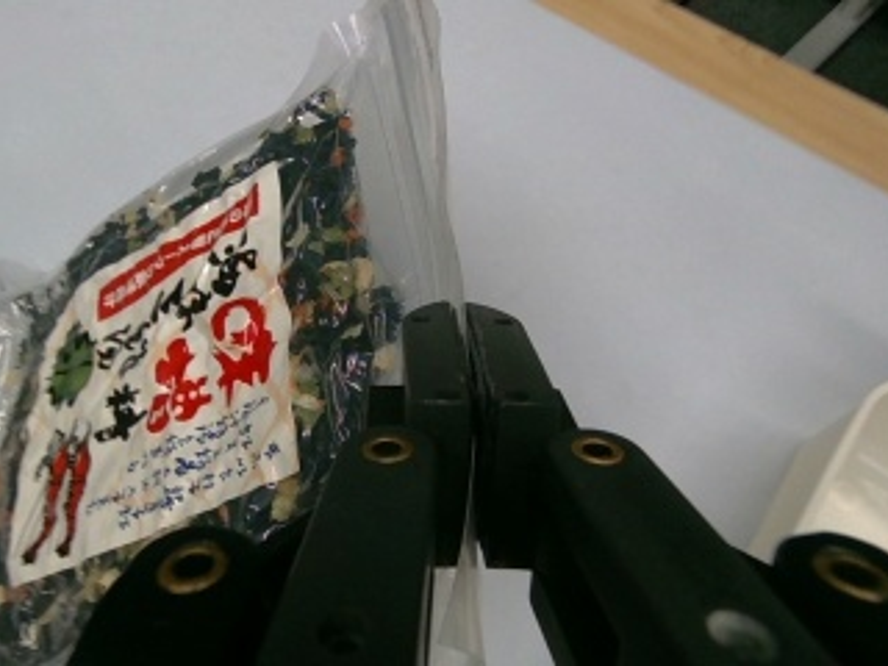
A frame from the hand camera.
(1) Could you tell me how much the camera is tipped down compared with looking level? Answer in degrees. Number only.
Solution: 65
